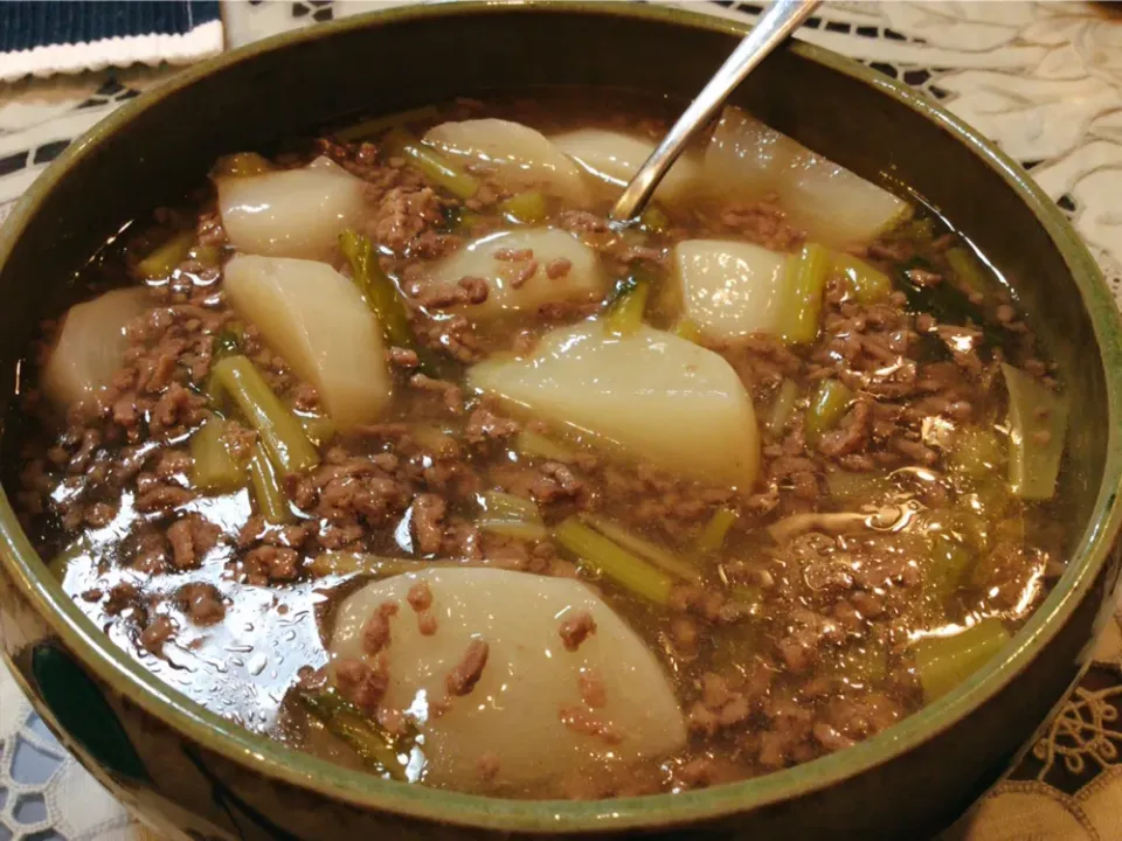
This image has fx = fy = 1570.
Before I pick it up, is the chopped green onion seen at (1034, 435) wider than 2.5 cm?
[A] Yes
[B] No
B
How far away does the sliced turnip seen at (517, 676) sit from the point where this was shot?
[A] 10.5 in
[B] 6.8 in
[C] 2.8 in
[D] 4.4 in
A
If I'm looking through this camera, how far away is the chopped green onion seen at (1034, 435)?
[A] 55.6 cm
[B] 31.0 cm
B
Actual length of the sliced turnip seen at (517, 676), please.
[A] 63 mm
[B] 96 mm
A
